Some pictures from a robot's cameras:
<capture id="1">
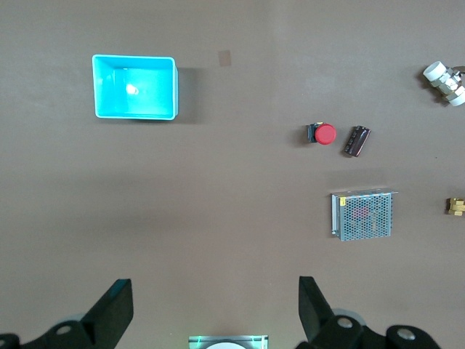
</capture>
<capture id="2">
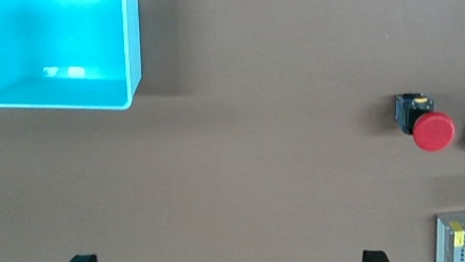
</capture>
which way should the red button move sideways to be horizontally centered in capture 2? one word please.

left

